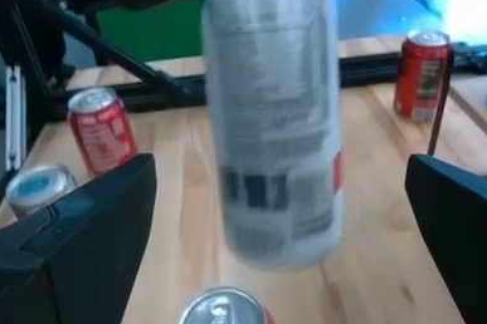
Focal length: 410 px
Which way to the red can at 97,114 from the tool tip, left or right? -> left
How deep is the red can at 97,114 relative to the fingertips, in the gripper's pointing direction? [meters] -> 0.330 m
